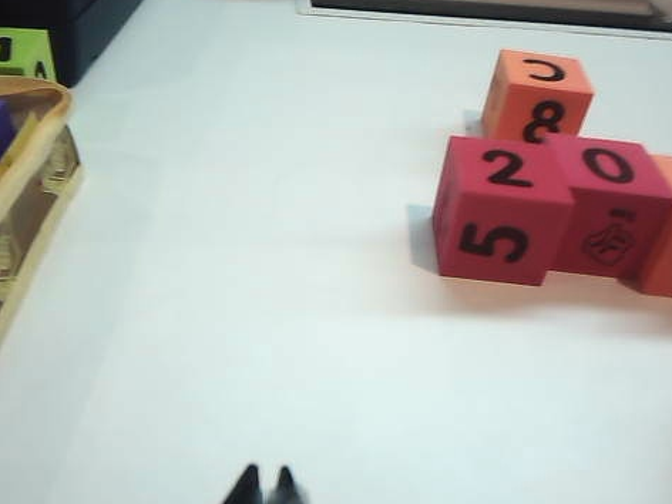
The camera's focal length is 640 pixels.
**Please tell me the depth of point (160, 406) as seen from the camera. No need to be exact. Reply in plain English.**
Point (160, 406) has a depth from the camera of 24 cm.

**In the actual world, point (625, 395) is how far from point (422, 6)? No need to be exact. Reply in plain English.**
The direct distance between point (625, 395) and point (422, 6) works out to 46 cm.

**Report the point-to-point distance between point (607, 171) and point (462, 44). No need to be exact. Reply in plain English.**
Point (462, 44) lies at a distance from point (607, 171) of about 28 cm.

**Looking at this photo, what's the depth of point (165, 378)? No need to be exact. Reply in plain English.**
The image puts point (165, 378) at a depth of 25 cm.

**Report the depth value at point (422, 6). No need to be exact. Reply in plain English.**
The depth of point (422, 6) is 62 cm.

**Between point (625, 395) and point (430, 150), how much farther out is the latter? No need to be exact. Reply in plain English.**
The camera's distance to point (430, 150) is greater than its distance to point (625, 395) by 14 cm.

